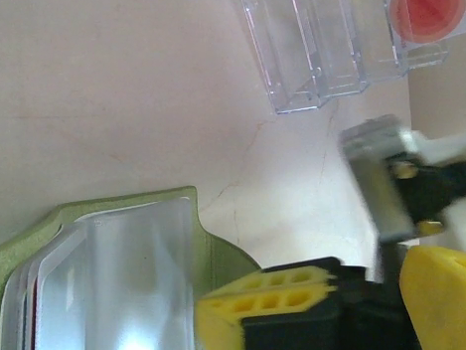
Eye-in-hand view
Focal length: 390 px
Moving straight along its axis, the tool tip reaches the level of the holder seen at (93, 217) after 6.1 cm.
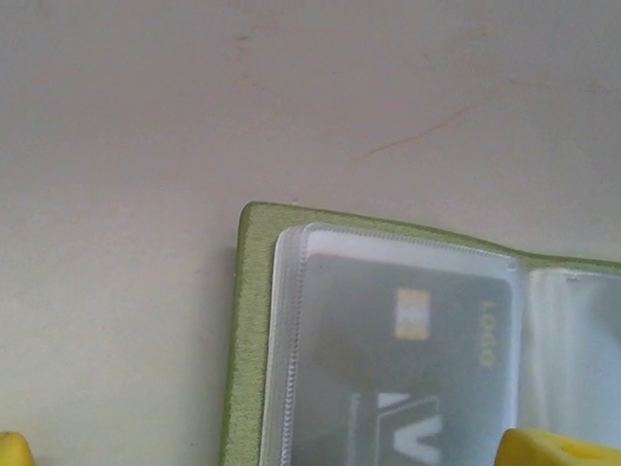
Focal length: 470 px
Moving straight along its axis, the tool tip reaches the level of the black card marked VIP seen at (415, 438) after 0.6 cm.
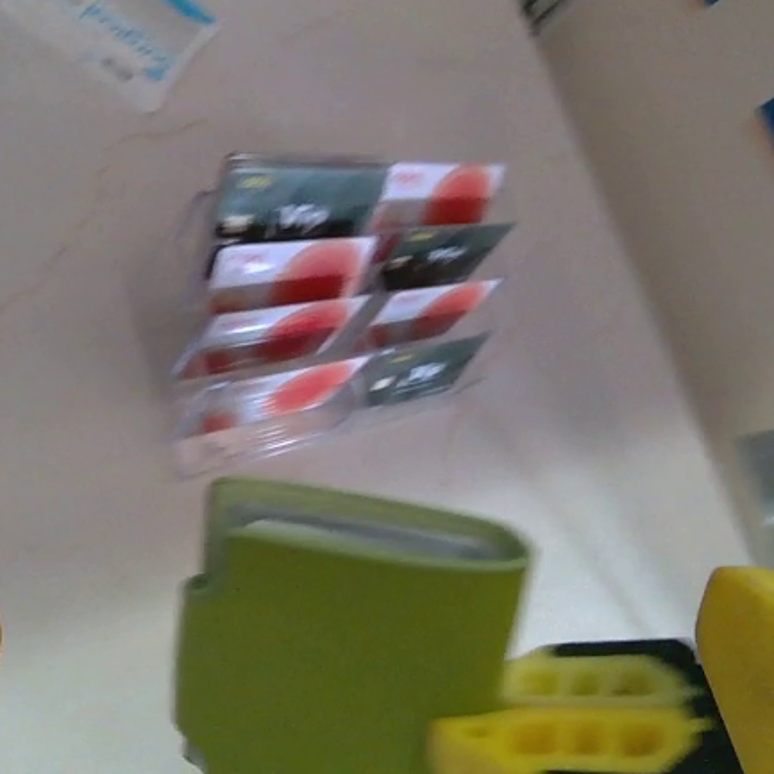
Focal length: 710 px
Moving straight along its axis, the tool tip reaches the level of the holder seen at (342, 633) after 5.9 cm.
